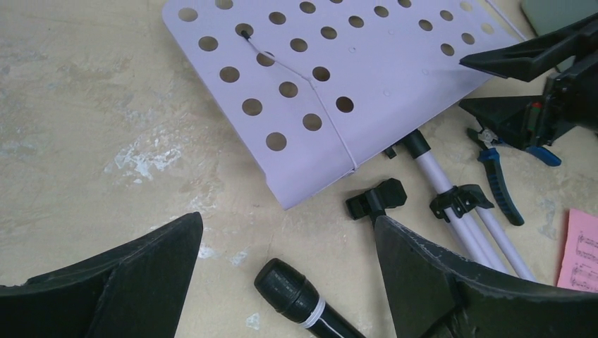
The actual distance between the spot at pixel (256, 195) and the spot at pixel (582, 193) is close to 47.8 cm.
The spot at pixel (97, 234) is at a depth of 31.0 cm.
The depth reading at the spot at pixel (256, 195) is 34.9 cm.
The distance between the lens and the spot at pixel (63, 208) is 30.7 cm.
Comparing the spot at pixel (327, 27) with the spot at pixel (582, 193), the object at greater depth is the spot at pixel (582, 193).
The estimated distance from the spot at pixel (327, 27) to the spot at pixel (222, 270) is 29.9 cm.
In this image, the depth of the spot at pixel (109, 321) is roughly 7.7 cm.
